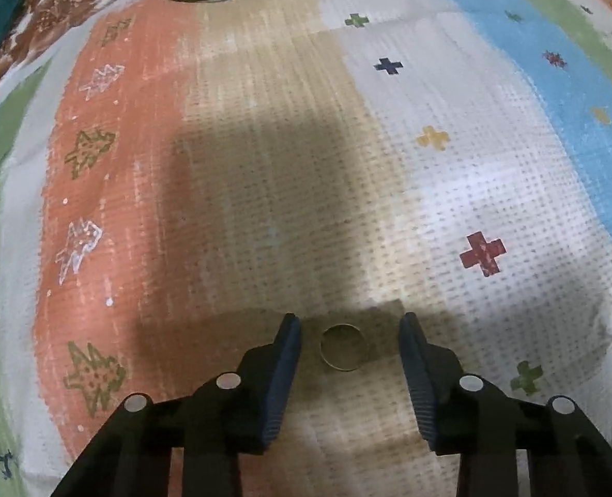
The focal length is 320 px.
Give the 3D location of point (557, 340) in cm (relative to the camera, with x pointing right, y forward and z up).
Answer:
(10.7, 10.1, -4.1)

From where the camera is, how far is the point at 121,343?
0.403 ft

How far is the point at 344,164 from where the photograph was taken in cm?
13.6

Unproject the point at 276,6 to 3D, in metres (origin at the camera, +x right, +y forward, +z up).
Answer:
(-0.028, 0.181, 0.174)

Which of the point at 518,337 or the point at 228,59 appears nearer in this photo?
the point at 518,337

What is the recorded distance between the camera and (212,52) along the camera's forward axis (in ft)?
0.560

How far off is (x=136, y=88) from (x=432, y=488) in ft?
0.884

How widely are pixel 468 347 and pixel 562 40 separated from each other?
0.269 m

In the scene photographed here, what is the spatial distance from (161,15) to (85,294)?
229 millimetres

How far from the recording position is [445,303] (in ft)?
0.374

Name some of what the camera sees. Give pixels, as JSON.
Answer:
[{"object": "ring", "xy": [341, 347]}]

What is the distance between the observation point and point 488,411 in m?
0.059

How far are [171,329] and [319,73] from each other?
14.7 cm

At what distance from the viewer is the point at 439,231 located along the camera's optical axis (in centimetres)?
12.2

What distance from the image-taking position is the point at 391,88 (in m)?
0.147

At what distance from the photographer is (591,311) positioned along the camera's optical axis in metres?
0.100

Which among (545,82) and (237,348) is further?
(545,82)
